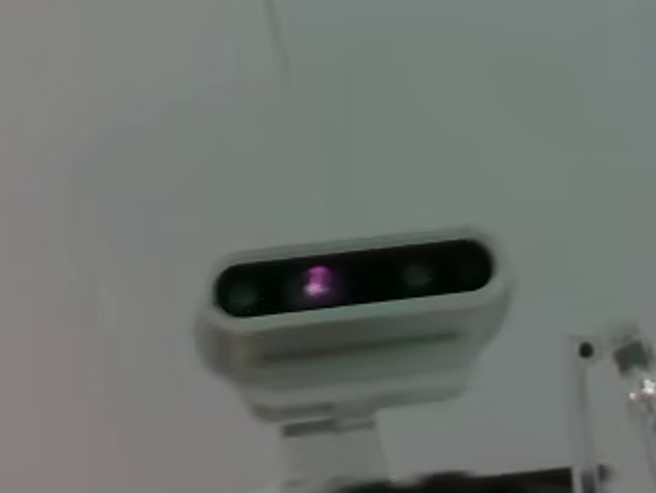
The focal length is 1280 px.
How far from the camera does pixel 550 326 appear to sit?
792 mm

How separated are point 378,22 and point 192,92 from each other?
4.79 inches

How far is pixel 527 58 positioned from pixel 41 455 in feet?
1.228

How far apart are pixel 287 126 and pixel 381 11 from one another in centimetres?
9.2

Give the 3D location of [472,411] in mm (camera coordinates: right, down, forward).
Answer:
(88, 101, 789)

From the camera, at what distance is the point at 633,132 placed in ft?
2.609

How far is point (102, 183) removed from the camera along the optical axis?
0.780 metres

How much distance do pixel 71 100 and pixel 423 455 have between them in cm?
30.0

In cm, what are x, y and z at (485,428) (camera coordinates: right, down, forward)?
(9.6, 11.1, 79.0)

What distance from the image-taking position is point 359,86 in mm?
788

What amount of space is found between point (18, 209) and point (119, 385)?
119mm

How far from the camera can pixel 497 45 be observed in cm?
79.2

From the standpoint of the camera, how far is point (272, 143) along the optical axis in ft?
2.574

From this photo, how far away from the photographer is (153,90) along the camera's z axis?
0.782 meters

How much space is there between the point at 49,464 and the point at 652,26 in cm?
45.1

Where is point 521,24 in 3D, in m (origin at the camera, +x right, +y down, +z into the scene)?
(0.121, -0.139, 0.793)

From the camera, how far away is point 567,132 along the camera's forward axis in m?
0.794

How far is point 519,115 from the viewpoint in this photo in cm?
79.2
